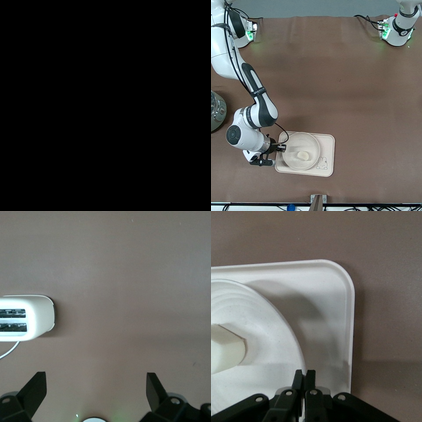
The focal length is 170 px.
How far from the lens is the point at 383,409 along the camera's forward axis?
0.555 feet

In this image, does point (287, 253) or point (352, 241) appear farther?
point (287, 253)

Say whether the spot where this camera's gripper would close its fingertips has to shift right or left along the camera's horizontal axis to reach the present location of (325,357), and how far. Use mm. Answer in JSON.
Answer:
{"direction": "right", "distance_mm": 20}

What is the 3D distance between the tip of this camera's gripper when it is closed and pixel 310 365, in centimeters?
3.0

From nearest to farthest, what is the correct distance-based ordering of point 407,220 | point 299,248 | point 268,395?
point 407,220 → point 299,248 → point 268,395

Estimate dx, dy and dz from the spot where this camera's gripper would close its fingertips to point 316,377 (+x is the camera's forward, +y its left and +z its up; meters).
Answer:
(0.028, -0.010, -0.008)

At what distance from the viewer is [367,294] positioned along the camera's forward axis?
0.164 meters

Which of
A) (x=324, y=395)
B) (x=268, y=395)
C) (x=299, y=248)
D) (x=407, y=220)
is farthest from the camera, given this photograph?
(x=268, y=395)

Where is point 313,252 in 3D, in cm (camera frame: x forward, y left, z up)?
(17.8, 0.3, 6.7)

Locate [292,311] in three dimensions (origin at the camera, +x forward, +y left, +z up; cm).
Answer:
(19.4, 2.8, 0.6)

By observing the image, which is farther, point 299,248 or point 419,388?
point 299,248

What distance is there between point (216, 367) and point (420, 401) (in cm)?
20.3

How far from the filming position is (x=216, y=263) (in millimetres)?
225

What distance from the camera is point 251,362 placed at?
0.207 m

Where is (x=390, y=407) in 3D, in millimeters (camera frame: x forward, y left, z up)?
(166, -74, -90)

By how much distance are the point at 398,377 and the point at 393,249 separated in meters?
0.120

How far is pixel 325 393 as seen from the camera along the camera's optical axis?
0.417 feet

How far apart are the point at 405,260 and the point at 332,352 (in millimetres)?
113

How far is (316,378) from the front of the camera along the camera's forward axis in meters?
0.191

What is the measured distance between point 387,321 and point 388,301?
0.018 metres

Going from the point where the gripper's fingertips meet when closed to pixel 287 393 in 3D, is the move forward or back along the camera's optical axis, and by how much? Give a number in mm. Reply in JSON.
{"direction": "back", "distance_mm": 48}

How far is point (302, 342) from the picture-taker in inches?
7.59

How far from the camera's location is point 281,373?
0.634 ft

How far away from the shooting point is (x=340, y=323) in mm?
176

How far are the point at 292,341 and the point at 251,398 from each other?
0.264ft

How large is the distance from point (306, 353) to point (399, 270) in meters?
0.126

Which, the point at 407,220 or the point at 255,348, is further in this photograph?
the point at 255,348
